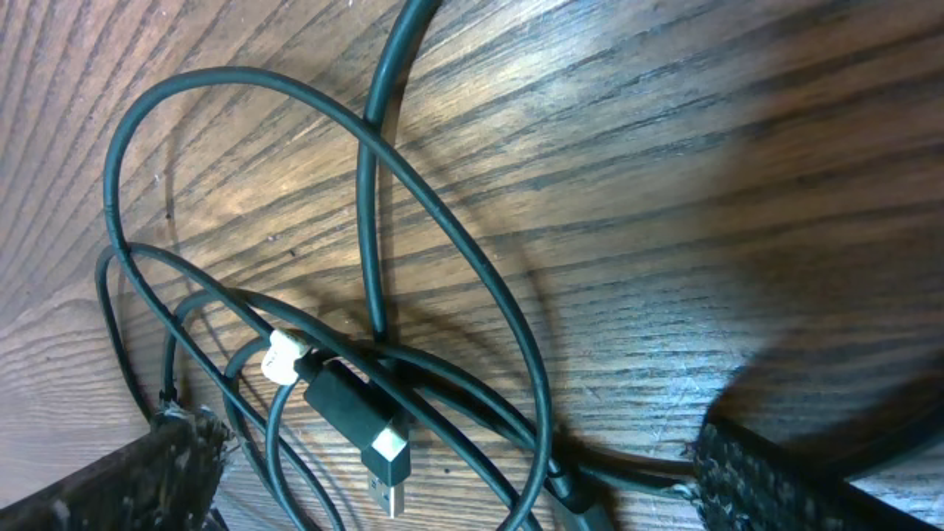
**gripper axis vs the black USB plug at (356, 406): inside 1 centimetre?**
no

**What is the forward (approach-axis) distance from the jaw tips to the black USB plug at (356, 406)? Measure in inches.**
Close to 0.7 inches.

